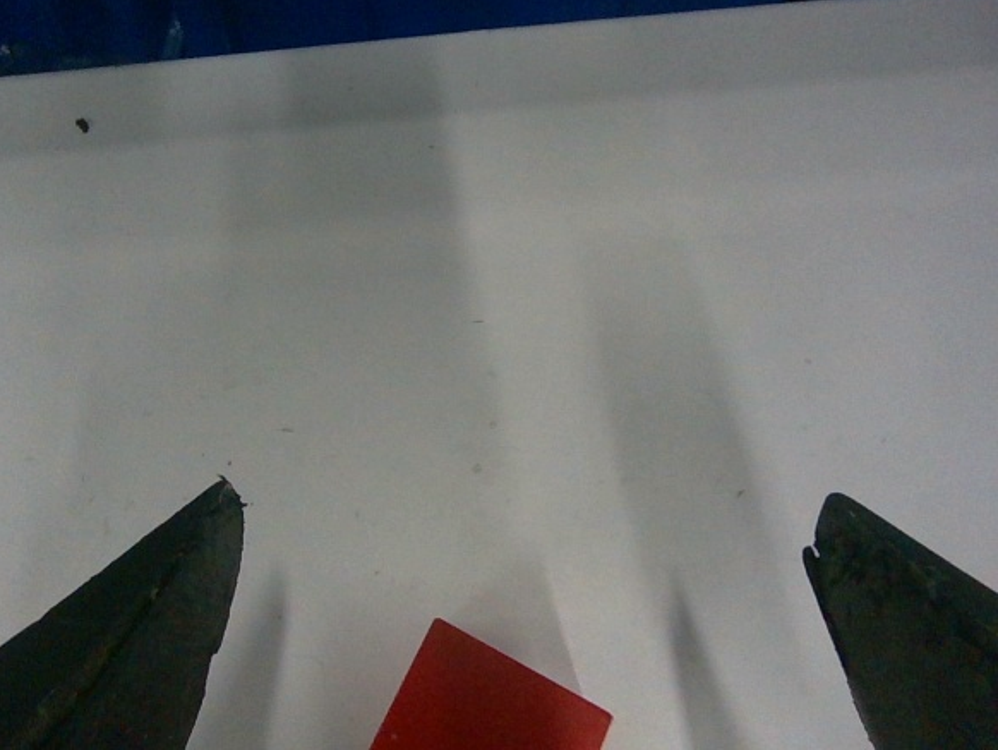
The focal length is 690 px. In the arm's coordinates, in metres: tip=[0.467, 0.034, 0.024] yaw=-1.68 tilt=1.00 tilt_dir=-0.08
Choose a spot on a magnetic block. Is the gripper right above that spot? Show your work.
Magnetic block: at (492, 704)
Spot straight below the gripper: (520, 577)
Gap right in the image ≈ -0.006 m
Gap up in the image ≈ -0.026 m
Image right, in the arm's axes = (cos(yaw), sin(yaw)) = (cos(-1.68), sin(-1.68)) = (-0.109, -0.994)
Image up, in the arm's axes = (-sin(yaw), cos(yaw)) = (0.994, -0.109)
Move = gap right × image right + gap up × image up = -0.006 × (-0.109, -0.994) + (-0.026) × (0.994, -0.109) = (-0.025, 0.009) m
Goal = tip + move = (0.467, 0.034) + (-0.025, 0.009) = (0.442, 0.043) m
Length of the move = √((-0.025)² + 0.009²) = 0.027 m
Lined up (within 0.02 m)? 0.027 ≥ 0.02, so no
